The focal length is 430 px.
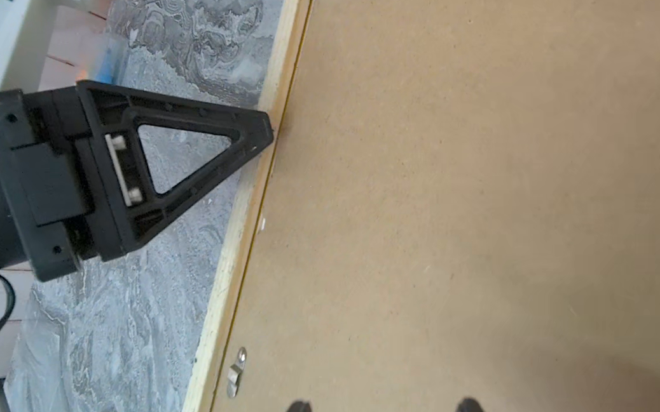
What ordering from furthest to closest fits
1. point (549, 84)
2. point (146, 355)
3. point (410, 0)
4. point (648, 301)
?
1. point (146, 355)
2. point (410, 0)
3. point (549, 84)
4. point (648, 301)

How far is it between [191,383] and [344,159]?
0.163 m

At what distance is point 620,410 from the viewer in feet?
0.378

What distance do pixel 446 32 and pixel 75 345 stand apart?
0.411 metres

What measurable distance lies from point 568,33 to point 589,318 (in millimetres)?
91

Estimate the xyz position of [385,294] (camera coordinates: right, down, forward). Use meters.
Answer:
(0.024, 0.035, 0.180)

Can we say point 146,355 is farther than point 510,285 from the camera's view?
Yes

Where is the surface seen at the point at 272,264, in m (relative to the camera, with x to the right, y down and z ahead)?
(-0.030, 0.029, 0.237)

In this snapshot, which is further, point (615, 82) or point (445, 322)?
point (445, 322)

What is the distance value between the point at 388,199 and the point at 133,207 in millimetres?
102

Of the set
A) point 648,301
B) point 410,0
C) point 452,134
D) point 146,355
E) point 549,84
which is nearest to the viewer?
point 648,301

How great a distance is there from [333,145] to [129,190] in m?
0.091

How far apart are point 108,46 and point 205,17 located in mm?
176

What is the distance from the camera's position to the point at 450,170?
165mm

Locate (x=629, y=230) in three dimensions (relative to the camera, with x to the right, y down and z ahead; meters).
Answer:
(0.090, 0.007, 0.118)

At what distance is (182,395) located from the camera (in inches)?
11.18

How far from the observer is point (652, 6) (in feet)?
0.394

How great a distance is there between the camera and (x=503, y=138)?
5.94 inches

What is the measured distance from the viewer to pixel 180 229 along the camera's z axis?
320 millimetres

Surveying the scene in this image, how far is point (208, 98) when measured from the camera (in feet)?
1.057

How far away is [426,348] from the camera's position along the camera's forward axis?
0.162 meters

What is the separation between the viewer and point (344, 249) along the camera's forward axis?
0.658 ft

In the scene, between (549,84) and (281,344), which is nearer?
(549,84)
